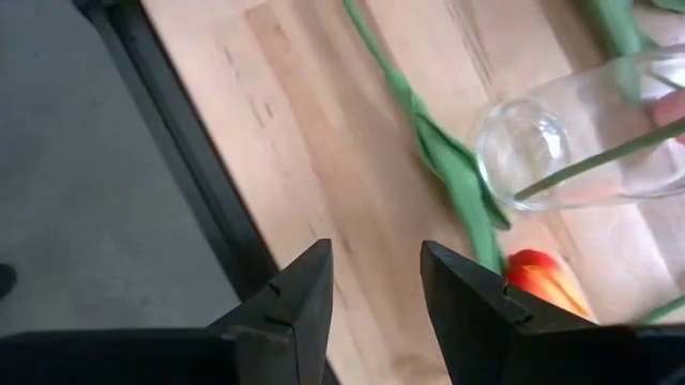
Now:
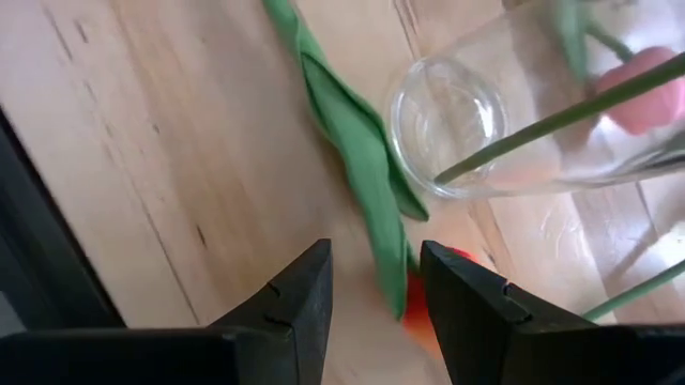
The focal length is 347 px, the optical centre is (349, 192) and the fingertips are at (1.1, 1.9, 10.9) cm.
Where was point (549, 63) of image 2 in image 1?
[606, 100]
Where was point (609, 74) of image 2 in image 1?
[665, 99]
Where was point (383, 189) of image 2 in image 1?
[478, 208]
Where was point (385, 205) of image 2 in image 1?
[480, 220]
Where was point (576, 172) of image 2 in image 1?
[637, 187]
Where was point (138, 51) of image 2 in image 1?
[302, 119]
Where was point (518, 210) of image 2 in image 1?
[588, 219]
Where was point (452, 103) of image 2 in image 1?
[526, 137]
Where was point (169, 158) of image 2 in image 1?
[325, 192]
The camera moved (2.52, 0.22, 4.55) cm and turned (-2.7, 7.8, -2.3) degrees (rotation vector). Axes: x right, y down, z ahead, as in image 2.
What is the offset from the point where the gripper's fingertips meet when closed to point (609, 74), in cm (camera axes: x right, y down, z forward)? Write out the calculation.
Same point in image 1: (665, 99)
Lens distortion: small
Without the rotation = (665, 99) rotated by (2.7, -7.8, 2.3) degrees = (594, 103)
Disparity in y = 103 - 74 = 29 px
Pixels from centre = 103 - 192 = -89 px
Depth = (focal length * move down - pixels from centre * move ahead) / disparity = (347 * 0.22 - (-89) * 4.55) / 29 = (76.34 - (-404.95)) / 29 = 481.29 / 29 = 16.6 cm
Right of the camera ~ 12.6 cm
Down from the camera ~ -5.7 cm
Offset = (right, down, depth) - fingertips = (12.6, -5.7, 16.6) - (1.1, 1.9, 10.9) = (11.5, -7.6, 5.7) cm
Would closing now pinch that exact spot? no
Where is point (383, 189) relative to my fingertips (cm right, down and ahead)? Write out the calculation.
Same point in image 1: (478, 208)
Lens distortion: small
Without the rotation = (478, 208) rotated by (2.7, -7.8, 2.3) degrees = (426, 195)
Disparity in x = 426 - 383 = 43 px
Pixels from centre = 426 - 349 = 77 px
Depth = (focal length * move right - pixels from centre * move ahead) / disparity = (347 * 2.52 - 77 * 4.55) / 43 = (874.44 - 350.35) / 43 = 524.09 / 43 = 12.2 cm
Right of the camera = (x - centre x) * depth / focal length = (383 - 349) * 12.2 / 347 = 1.2 cm
Down from the camera = (y - centre y) * depth / focal length = (189 - 192) * 12.2 / 347 = -0.1 cm
Offset = (right, down, depth) - fingertips = (1.2, -0.1, 12.2) - (1.1, 1.9, 10.9) = (0.1, -2.0, 1.3) cm
Would closing now pinch that exact spot? no
